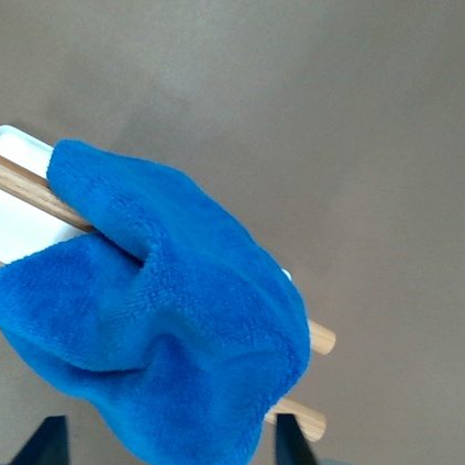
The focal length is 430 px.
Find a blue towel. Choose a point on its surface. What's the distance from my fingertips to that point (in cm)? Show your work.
Where the fingertips would meet: pixel (172, 429), depth ≈ 16.4 cm
Blue towel: pixel (159, 318), depth ≈ 15.1 cm
Ahead = object depth - fingertip depth = 15.1 - 16.4 = -1.3 cm
Right of the fingertips ≈ -0.4 cm
Down from the fingertips ≈ -4.5 cm
Total distance = √(ahead² + right² + down²) = √((-1.3)² + (-0.4)² + (-4.5)²) = 4.7 cm
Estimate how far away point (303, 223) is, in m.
0.336
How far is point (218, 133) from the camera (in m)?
0.318
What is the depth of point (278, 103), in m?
0.324
